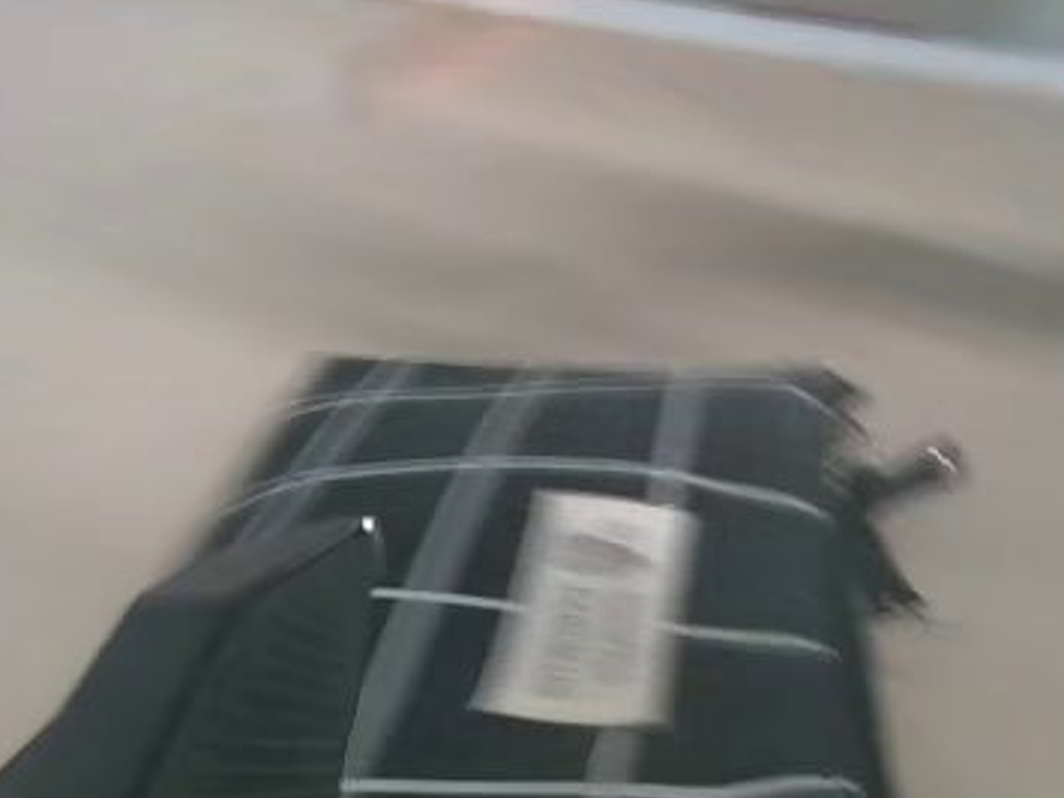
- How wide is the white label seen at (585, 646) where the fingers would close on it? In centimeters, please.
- 2.7 cm
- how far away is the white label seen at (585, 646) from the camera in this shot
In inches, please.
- 7.7 in
